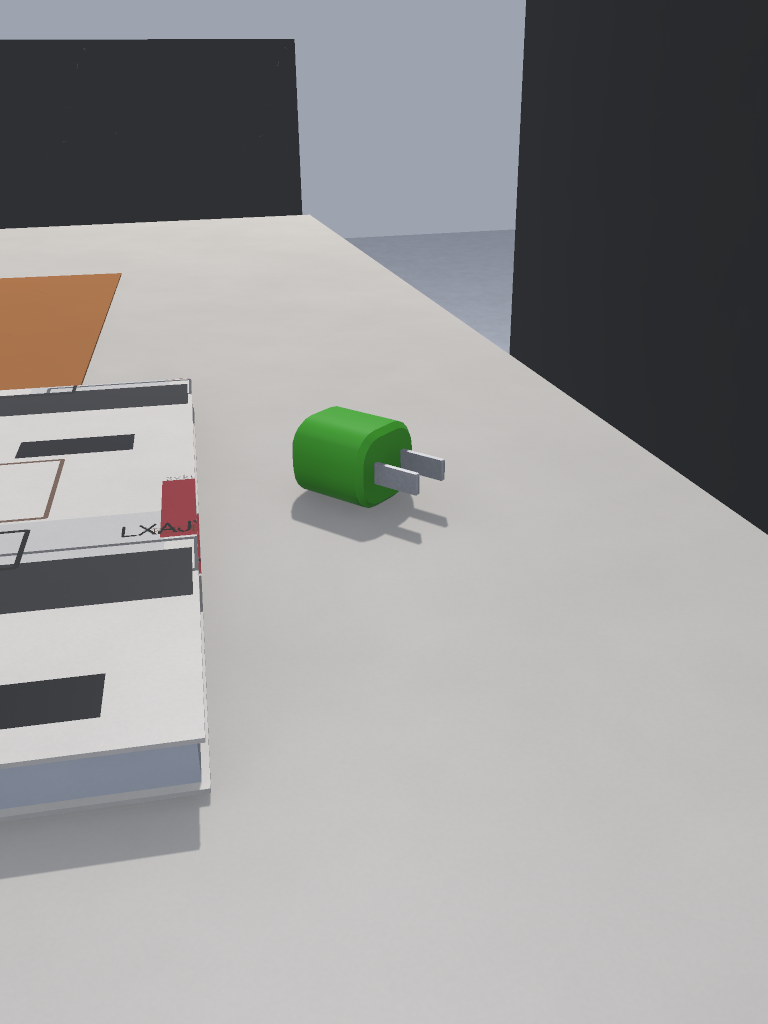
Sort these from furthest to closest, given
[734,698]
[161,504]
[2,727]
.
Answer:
[161,504] → [734,698] → [2,727]

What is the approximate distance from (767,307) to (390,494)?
1.231ft

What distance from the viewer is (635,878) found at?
150mm

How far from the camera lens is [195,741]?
161 mm

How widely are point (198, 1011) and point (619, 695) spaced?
0.102 m

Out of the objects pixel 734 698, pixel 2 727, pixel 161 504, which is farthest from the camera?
pixel 161 504

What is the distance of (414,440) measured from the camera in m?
0.327

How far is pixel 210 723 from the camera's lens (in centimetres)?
18.6

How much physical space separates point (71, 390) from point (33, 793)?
206 mm

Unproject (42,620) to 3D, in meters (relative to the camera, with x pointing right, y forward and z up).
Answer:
(-0.071, 0.197, -0.022)

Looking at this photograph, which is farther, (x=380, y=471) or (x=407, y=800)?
(x=380, y=471)

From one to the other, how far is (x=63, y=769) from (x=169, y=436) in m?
0.150

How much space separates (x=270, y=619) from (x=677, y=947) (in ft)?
0.377

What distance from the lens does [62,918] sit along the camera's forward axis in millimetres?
144

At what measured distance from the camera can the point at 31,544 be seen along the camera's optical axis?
228 mm

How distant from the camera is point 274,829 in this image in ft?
0.525

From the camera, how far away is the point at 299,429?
0.277 m

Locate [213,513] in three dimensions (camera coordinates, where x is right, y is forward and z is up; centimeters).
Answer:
(-4.9, 27.5, 0.0)

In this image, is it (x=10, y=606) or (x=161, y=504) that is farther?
(x=161, y=504)

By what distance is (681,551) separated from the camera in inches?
9.85

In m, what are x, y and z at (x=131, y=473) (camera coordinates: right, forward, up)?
(-0.071, 0.268, 0.011)

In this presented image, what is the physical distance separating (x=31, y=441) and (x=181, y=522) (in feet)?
0.270
